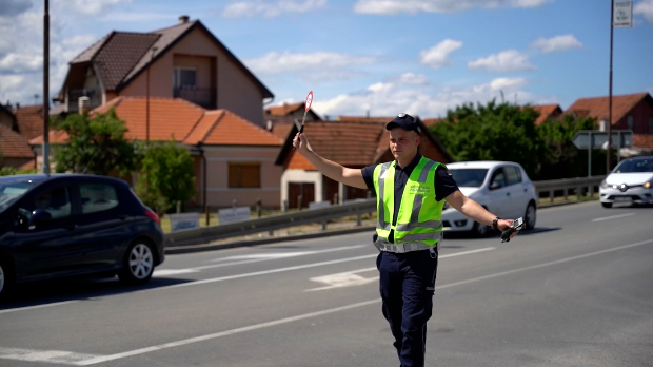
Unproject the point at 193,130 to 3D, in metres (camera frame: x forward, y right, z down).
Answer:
(42.84, -6.74, -2.69)

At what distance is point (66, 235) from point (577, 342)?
21.7ft

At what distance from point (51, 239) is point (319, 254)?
6.76m

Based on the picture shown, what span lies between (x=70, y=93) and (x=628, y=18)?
33901 millimetres

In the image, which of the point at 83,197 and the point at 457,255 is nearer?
the point at 83,197

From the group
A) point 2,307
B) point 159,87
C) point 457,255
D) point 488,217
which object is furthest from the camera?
point 159,87

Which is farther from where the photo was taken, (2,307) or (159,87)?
(159,87)

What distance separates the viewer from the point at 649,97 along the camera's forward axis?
2731 inches

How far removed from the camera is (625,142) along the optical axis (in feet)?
112

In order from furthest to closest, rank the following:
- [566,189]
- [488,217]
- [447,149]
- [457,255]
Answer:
[447,149] > [566,189] > [457,255] > [488,217]

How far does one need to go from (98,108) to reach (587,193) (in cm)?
2596

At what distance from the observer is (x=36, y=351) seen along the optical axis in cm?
766

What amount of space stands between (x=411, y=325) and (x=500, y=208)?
14106 mm

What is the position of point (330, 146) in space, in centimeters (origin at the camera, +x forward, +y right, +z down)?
(3491, 15, -154)

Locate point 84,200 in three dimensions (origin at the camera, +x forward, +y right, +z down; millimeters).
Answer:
(11594, -3310, 238)

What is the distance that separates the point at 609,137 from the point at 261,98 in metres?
25.7

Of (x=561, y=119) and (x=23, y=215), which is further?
(x=561, y=119)

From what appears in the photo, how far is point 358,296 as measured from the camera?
11.0m

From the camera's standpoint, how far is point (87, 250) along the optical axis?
1138cm

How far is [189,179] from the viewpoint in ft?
117

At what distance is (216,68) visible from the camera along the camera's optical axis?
51281 mm

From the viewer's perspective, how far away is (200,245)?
19.3 meters

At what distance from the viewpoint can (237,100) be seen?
52219mm
